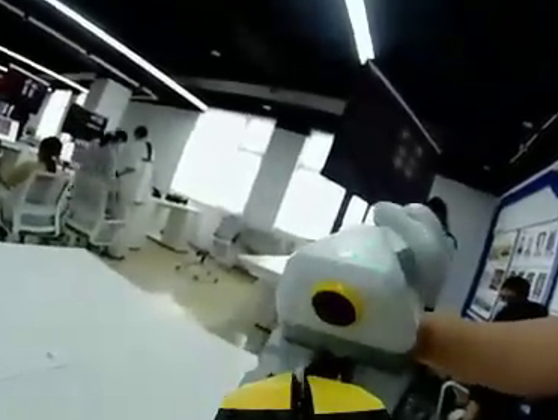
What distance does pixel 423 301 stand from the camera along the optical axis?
0.150 m

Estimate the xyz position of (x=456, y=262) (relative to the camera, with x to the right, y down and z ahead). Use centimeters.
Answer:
(256.2, 74.2, 405.5)

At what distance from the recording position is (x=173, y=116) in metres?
5.888

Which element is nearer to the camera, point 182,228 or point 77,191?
point 77,191

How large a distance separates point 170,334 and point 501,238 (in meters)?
4.049

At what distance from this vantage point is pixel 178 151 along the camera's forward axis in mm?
5696

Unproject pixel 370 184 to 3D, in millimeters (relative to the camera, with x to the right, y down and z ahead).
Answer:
(270, -77, 914)

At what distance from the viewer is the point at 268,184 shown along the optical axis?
5.245 m

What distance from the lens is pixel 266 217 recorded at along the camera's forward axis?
5124 mm

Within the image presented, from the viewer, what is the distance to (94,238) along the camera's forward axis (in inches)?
105.08

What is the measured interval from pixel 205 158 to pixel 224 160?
0.387 meters

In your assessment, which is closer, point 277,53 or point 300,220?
point 277,53

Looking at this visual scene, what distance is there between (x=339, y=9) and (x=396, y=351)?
116.24 inches

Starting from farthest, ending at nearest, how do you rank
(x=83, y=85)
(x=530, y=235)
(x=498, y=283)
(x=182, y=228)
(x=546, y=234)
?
(x=83, y=85) > (x=182, y=228) > (x=498, y=283) > (x=530, y=235) > (x=546, y=234)

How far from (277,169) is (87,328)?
4785 mm

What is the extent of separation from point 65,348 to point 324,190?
15.573ft

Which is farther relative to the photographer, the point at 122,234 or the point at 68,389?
the point at 122,234

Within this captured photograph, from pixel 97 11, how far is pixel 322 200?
174.51 inches

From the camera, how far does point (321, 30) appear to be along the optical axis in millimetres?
2808

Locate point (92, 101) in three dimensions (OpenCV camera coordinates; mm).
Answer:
(-3864, -2260, 5487)

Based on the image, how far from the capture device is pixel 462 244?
408.8 cm

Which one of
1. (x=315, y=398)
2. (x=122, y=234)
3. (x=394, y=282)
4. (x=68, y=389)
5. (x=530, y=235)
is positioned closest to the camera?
(x=315, y=398)

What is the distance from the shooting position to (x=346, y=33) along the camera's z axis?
2723mm
